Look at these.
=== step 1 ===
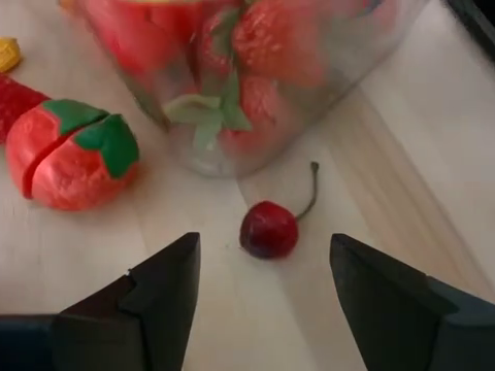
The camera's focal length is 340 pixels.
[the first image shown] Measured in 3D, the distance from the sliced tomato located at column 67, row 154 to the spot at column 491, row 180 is 17.2 cm.
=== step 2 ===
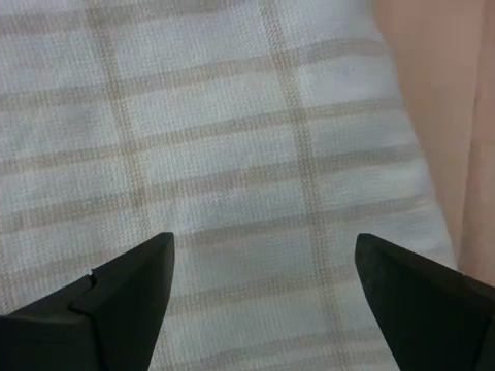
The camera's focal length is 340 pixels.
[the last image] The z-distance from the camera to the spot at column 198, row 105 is 12.0 cm.
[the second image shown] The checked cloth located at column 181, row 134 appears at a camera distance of 11.9 cm.
